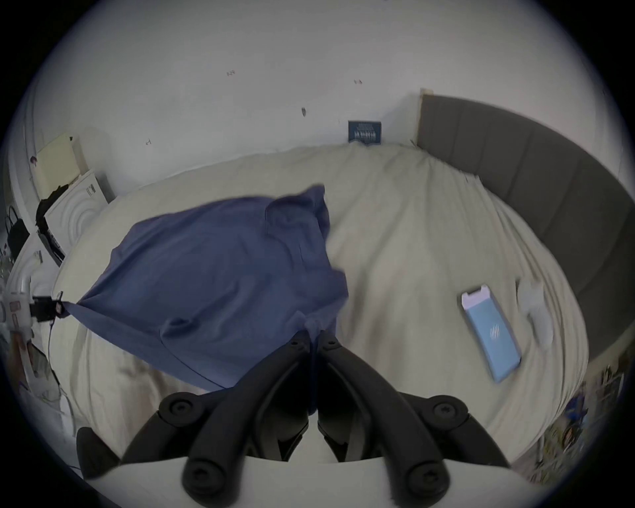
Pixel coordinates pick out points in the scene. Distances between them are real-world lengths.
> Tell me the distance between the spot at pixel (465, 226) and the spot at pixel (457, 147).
about 41.7 centimeters
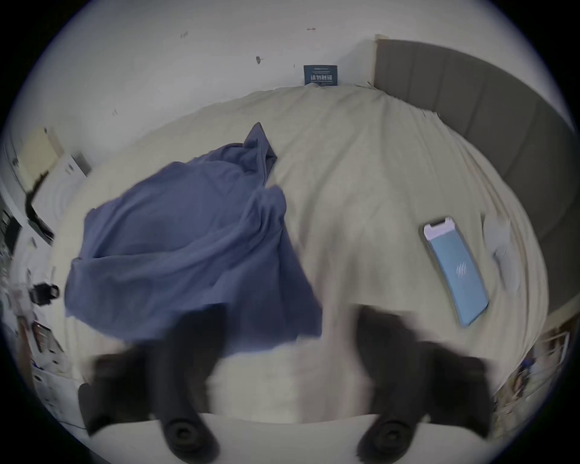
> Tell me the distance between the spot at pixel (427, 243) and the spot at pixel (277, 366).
about 20.4 centimeters
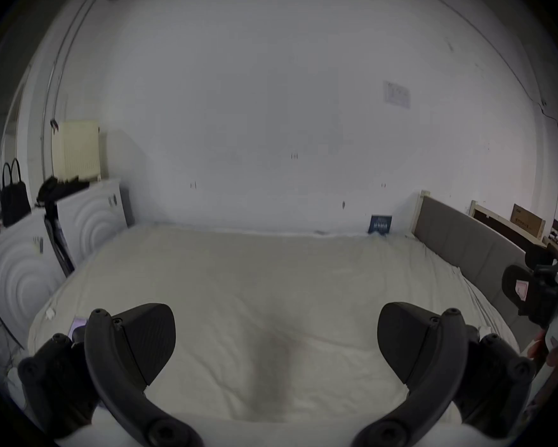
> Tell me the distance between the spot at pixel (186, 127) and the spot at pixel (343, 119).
about 80.5 centimeters
